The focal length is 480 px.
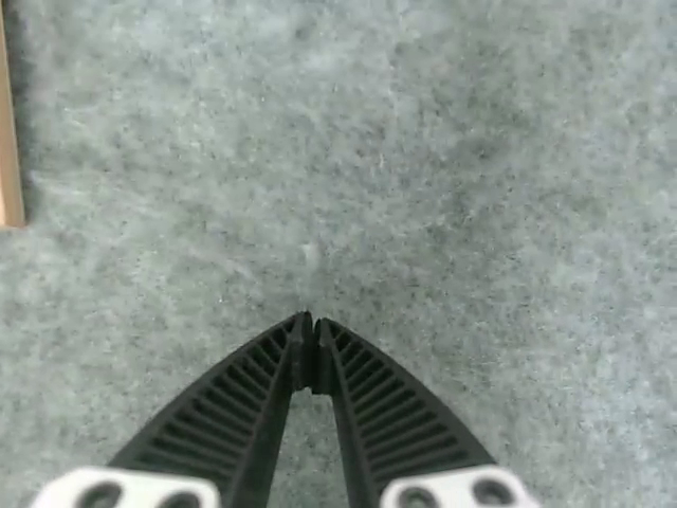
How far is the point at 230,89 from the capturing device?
139mm

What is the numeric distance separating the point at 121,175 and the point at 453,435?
10.8 cm

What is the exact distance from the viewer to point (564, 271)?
0.146 meters

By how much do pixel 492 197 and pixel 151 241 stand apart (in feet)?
0.327

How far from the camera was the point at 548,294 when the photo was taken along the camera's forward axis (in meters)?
0.145

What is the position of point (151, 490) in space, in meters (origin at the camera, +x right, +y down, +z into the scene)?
(-0.026, 0.035, 0.069)

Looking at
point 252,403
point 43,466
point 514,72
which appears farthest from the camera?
point 514,72

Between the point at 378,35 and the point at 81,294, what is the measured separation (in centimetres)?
11.2

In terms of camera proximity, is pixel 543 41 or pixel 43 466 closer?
pixel 43 466

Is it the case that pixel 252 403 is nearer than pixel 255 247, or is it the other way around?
pixel 252 403

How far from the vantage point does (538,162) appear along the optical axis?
147mm

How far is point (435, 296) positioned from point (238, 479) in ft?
0.270

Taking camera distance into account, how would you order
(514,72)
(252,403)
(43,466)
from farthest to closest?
1. (514,72)
2. (43,466)
3. (252,403)

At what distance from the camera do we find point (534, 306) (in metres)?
0.144

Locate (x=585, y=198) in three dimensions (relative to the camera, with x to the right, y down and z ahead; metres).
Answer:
(0.077, -0.015, 0.148)

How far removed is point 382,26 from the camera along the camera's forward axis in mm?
145

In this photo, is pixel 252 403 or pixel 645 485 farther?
pixel 645 485

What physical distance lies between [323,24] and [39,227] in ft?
0.322

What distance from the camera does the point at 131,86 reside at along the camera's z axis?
0.447ft

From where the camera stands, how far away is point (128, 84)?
13.6 centimetres

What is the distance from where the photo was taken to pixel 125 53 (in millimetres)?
137

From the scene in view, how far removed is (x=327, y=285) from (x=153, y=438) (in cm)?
6.6

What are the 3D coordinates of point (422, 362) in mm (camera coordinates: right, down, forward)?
(26, 33, 139)
